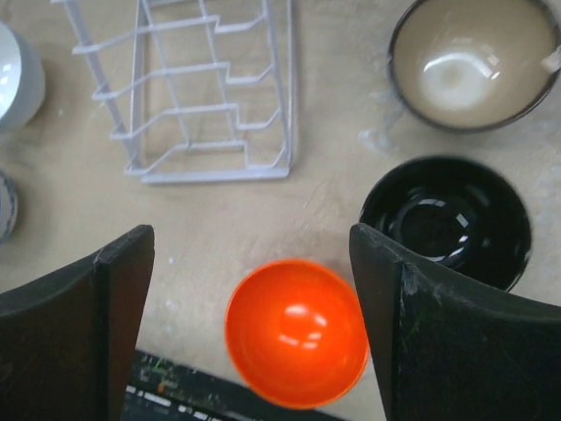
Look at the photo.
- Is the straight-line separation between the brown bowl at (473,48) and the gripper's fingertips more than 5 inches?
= Yes.
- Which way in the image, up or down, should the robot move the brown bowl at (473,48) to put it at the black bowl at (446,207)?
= down
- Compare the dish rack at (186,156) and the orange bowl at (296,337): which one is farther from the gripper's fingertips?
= dish rack
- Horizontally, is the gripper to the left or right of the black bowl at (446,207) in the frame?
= left
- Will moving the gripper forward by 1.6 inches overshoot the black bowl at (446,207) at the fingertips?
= No.
